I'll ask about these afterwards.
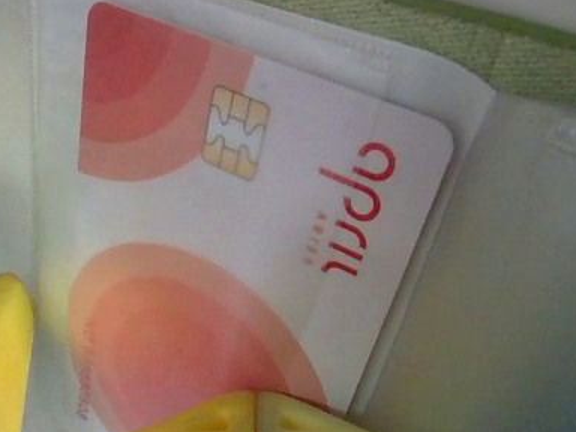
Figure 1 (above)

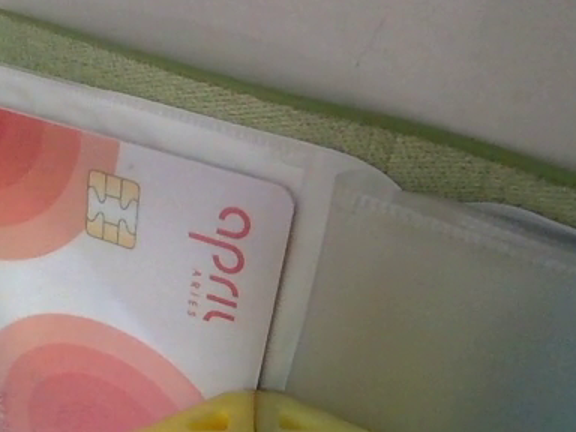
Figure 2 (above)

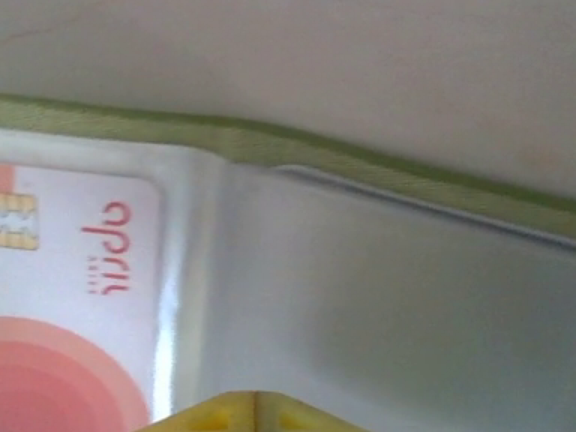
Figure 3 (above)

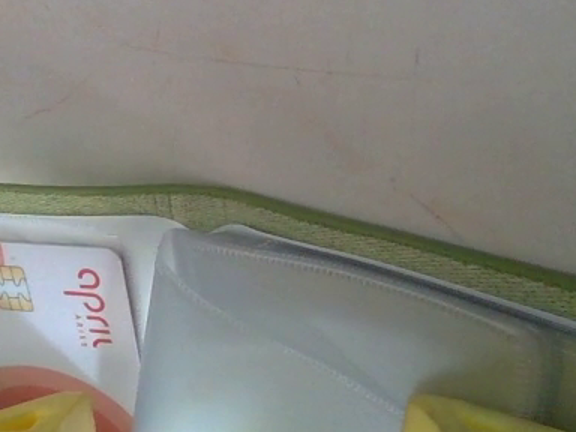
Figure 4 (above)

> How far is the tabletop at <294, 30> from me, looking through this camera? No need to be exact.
approx. 4 inches
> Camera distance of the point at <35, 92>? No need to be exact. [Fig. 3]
approx. 5 inches
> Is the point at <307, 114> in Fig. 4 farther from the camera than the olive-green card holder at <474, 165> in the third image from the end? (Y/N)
Y
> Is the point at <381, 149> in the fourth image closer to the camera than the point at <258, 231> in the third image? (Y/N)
Y
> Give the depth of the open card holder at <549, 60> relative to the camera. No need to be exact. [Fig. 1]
approx. 3 inches
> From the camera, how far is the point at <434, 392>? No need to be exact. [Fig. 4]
approx. 4 inches
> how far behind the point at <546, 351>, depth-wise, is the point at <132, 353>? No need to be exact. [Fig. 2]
approx. 1 inch
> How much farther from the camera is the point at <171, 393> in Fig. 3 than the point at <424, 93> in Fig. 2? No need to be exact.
2 inches
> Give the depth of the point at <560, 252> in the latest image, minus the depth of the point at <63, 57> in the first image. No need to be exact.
-1 inch
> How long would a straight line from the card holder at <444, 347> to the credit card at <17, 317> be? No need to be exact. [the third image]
approx. 3 inches
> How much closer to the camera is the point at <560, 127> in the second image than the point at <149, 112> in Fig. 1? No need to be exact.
1 inch
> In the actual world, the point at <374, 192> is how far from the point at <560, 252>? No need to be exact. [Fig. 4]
approx. 1 inch
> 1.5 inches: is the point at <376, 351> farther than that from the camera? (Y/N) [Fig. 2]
Y
